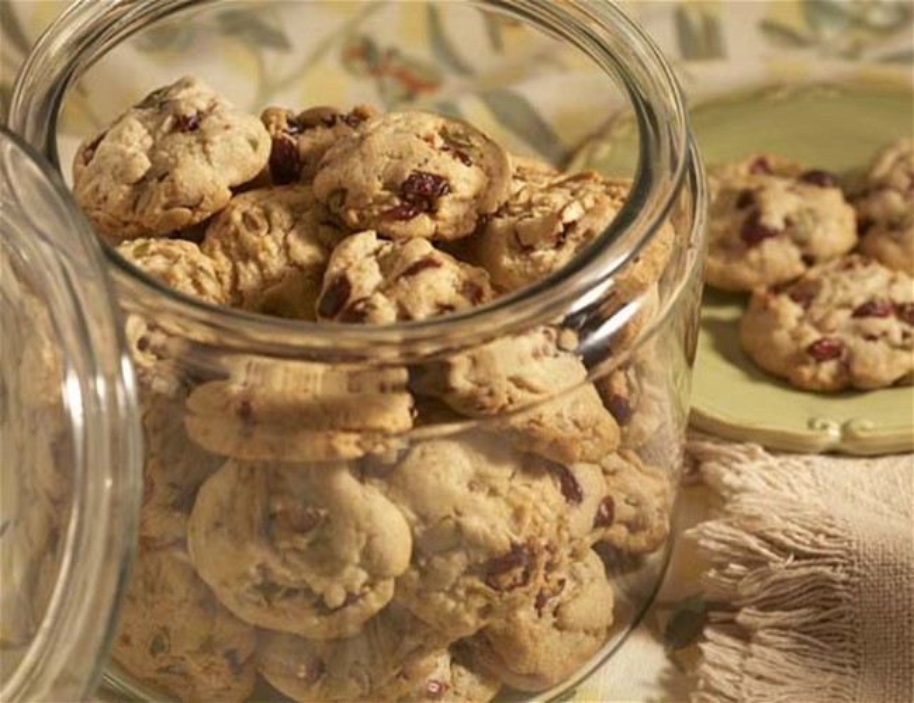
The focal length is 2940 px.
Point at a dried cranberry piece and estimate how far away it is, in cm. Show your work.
Pixel: (419, 194)
Endpoints: (388, 217), (443, 177)
Apparent size = sqrt((443 - 388)^2 + (217 - 177)^2) = 68 px
Physical size ≈ 1.9 cm
Distance = focal length * physical size / apparent size = 2940 * 1.9 / 68 = 82.1 cm
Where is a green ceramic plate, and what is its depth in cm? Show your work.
Pixel: (719, 350)
Endpoints: (789, 449), (803, 86)
Apparent size = sqrt((803 - 789)^2 + (449 - 86)^2) = 363 px
Physical size ≈ 12.4 cm
Distance = focal length * physical size / apparent size = 2940 * 12.4 / 363 = 100.4 cm
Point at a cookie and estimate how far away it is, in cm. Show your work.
Pixel: (300, 412)
Endpoints: (187, 415), (412, 409)
Apparent size = sqrt((412 - 187)^2 + (415 - 409)^2) = 225 px
Physical size ≈ 6.1 cm
Distance = focal length * physical size / apparent size = 2940 * 6.1 / 225 = 79.7 cm
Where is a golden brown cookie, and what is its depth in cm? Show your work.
Pixel: (297, 546)
Endpoints: (190, 518), (401, 571)
Apparent size = sqrt((401 - 190)^2 + (571 - 518)^2) = 218 px
Physical size ≈ 6.0 cm
Distance = focal length * physical size / apparent size = 2940 * 6.0 / 218 = 80.9 cm
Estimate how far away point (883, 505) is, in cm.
93.1
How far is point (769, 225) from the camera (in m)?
1.017
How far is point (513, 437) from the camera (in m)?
0.817
